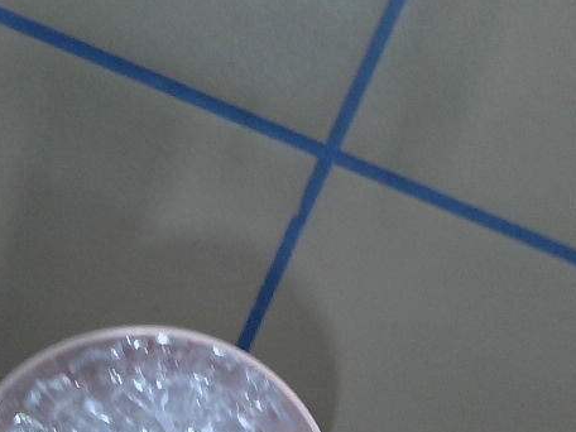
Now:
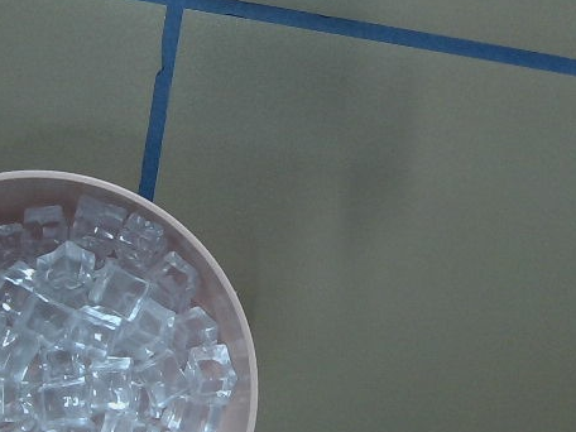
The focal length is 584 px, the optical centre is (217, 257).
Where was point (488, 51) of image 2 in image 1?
out of view
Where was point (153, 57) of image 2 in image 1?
[293, 201]
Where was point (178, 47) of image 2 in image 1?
[318, 198]
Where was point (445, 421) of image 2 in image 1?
out of view
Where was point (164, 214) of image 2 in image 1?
[294, 395]
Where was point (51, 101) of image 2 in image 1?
[192, 220]
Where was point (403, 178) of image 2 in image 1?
[489, 361]
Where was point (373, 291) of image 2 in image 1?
out of view
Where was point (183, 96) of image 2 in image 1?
[312, 243]
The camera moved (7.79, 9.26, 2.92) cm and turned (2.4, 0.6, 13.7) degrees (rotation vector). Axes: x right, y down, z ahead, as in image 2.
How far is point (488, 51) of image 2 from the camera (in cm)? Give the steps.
In image 1: out of view, so can't triangulate
Estimated depth ≈ 36.8 cm
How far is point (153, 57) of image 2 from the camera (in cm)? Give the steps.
In image 1: (293, 201)
Lens distortion: small
Without the rotation = (293, 201) rotated by (-2.4, -0.6, -13.7) degrees = (274, 210)
Shift in y = 210 − 57 = 153 px
Pixels from centre = 210 − 257 = -47 px
Depth = (focal length × move down − pixels from centre × move ahead) / shift = (584 × 9.26 − (-47) × 2.92) / 153 = (5407.84 − (-137.24)) / 153 = 5545.08 / 153 = 36.2 cm
